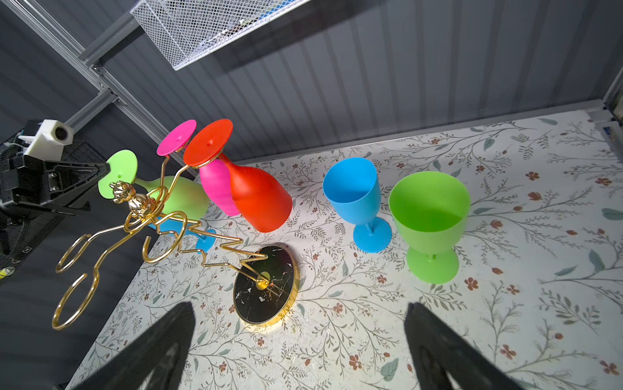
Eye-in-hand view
Question: how far point [162, 105] from point [215, 196]
(A) 0.170 meters (B) 0.555 meters (C) 0.307 meters (D) 0.094 meters
Answer: B

Question: Is point [415, 259] out past 0.5 meters from the camera?
(A) No (B) Yes
Answer: A

Question: delta depth point [305, 106] vs point [436, 202]?
(A) 1.193 meters (B) 0.159 meters (C) 0.609 meters (D) 0.311 meters
Answer: D

Question: For point [162, 105] and point [292, 345], whose distance to the camera is larger?
(A) point [162, 105] (B) point [292, 345]
Answer: A

Question: Along the viewing direction, how far away is point [215, 196]?
(A) 0.401 meters (B) 0.640 meters
Answer: A

Question: How far back from the lens is point [412, 324]?
(A) 0.047 meters (B) 0.093 meters (C) 0.184 meters (D) 0.024 meters
Answer: B

